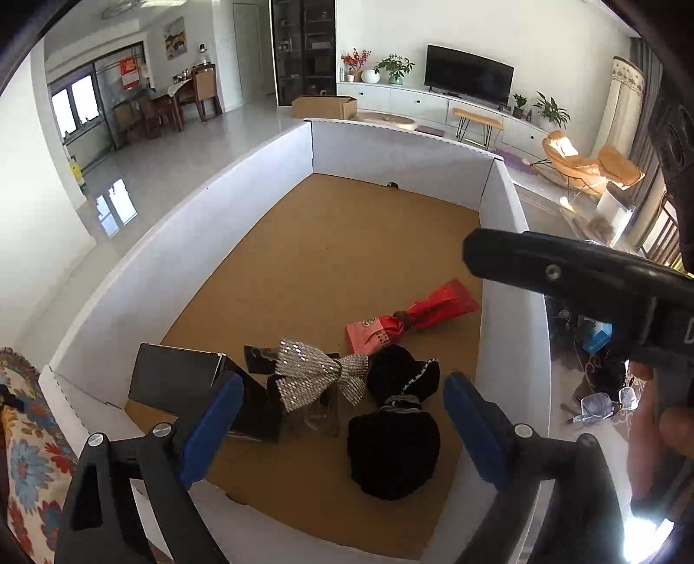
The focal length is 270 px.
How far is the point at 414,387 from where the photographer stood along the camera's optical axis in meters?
0.183

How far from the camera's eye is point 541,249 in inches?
2.31

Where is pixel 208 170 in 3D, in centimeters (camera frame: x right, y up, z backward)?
(-109.7, 108.8, -183.9)

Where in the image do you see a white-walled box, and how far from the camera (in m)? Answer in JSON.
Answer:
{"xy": [182, 243], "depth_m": 0.229}

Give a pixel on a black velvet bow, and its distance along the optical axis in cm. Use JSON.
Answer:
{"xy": [394, 430], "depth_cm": 15.6}

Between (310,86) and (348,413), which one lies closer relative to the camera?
(348,413)

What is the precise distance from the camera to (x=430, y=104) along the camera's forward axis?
2.046 meters

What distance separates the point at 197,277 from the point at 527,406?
1.035ft

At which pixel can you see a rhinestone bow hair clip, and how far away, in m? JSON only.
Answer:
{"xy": [321, 379], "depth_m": 0.176}

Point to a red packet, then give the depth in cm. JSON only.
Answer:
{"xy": [411, 319], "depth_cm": 22.9}

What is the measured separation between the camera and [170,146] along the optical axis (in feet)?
7.995

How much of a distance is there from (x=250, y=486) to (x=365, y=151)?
0.442 m

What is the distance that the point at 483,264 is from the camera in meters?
0.085

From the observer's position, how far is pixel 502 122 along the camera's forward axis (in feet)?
5.950

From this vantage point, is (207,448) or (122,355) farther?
(122,355)

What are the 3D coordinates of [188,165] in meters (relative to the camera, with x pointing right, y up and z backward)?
(-1.407, 1.260, -1.964)

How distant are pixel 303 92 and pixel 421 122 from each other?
4.838 ft

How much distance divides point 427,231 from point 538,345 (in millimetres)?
242

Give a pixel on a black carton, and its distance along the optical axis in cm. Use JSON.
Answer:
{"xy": [173, 381], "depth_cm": 10.9}

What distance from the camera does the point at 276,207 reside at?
0.368 m

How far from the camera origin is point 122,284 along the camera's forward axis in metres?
0.172

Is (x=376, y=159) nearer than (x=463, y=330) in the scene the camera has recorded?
No

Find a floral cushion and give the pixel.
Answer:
(26, 433)
